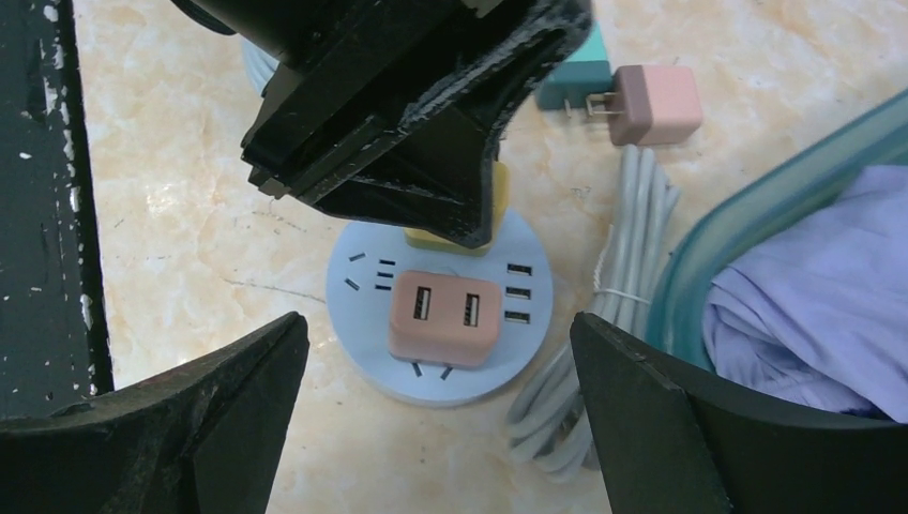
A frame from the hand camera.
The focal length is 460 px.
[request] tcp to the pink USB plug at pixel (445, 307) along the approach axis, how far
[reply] 14 millimeters
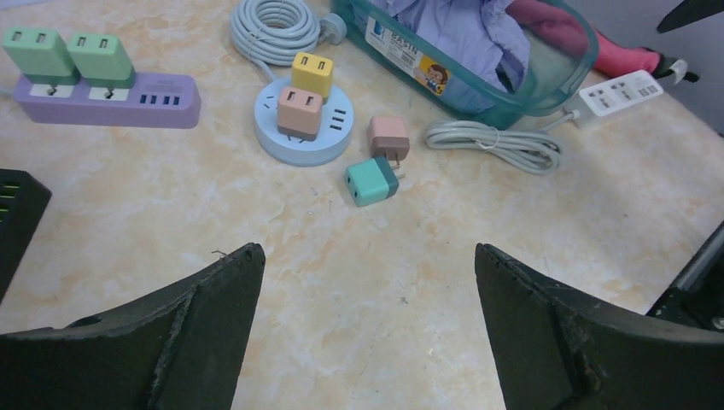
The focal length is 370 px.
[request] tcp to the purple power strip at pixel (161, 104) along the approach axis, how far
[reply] 237 millimeters
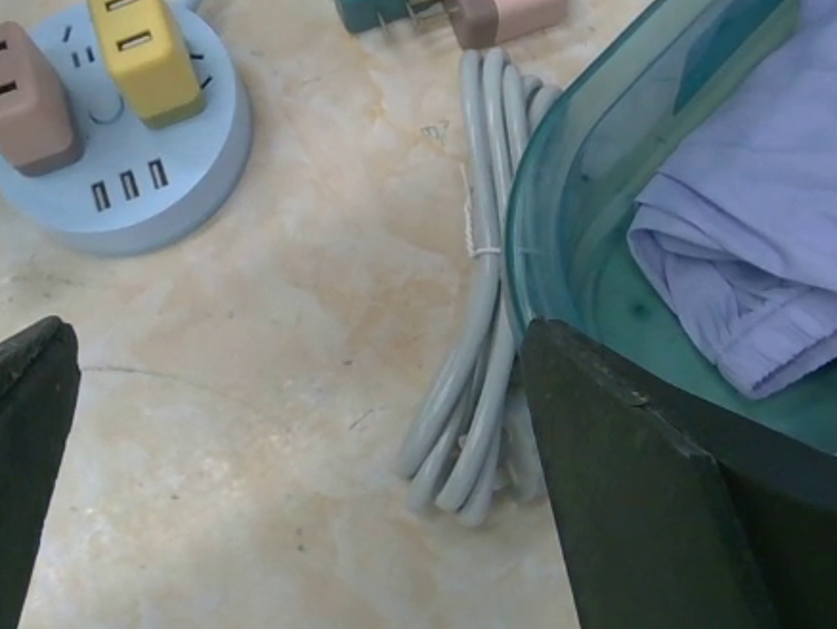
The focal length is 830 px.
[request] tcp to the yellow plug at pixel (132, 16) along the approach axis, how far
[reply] 164 millimeters
